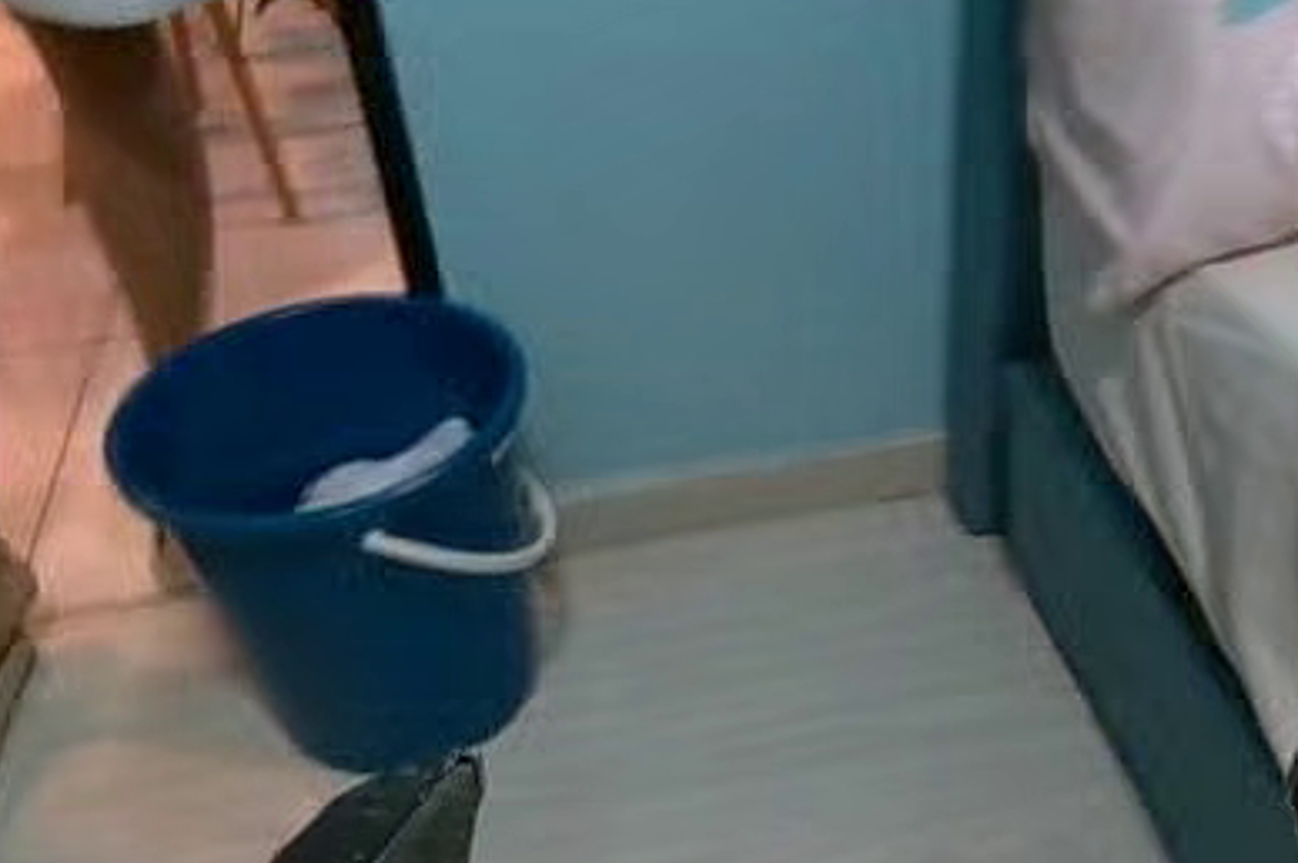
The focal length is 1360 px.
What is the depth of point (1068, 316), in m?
0.878
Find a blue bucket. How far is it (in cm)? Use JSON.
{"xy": [383, 620], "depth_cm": 93.3}
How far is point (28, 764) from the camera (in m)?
1.068
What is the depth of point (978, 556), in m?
1.183
